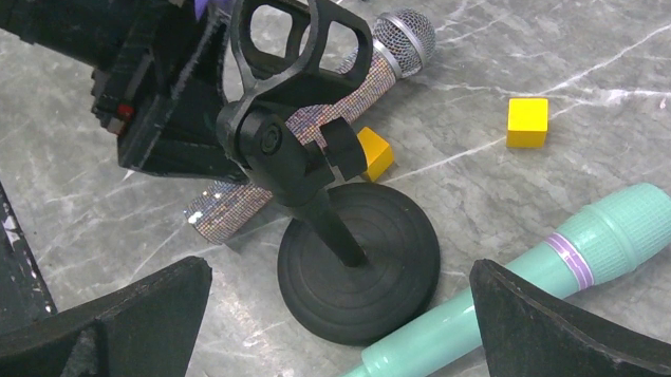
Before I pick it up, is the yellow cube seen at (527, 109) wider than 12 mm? Yes.
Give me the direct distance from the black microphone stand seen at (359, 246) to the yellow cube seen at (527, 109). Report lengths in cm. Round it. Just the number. 15
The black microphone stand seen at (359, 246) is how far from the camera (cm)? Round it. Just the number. 30
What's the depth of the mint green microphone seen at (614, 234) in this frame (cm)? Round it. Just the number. 25
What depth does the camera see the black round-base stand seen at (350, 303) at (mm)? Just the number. 302
